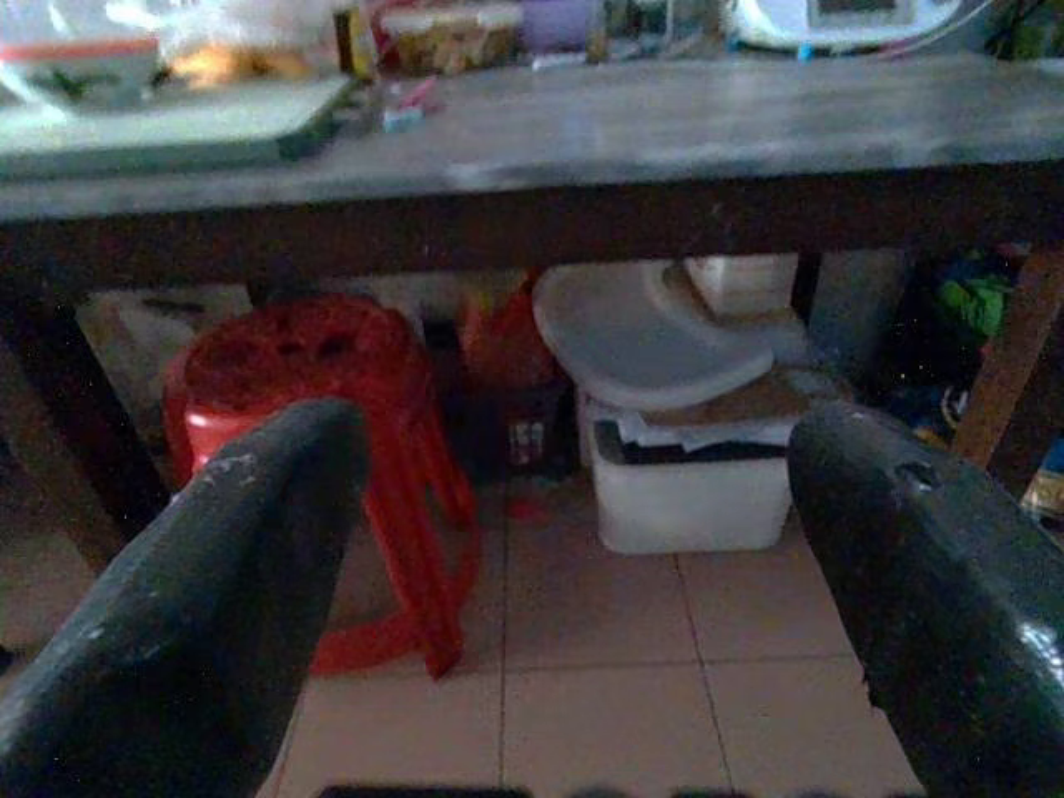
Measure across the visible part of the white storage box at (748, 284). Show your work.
True size: about 14.3 cm
Edge pixels: (698, 286), (792, 283)
Size in the image = sqrt((792 - 698)^2 + (286 - 283)^2) = 94 px
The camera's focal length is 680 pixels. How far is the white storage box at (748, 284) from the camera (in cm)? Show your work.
Depth = focal length * true size / size in the image = 680 * 14.3 / 94 = 103.4 cm
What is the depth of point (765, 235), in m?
0.526
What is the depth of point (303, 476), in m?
0.076
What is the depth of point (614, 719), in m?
0.861
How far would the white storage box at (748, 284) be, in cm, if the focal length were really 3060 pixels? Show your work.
Depth = focal length * true size / size in the image = 3060 * 14.3 / 94 = 465.5 cm
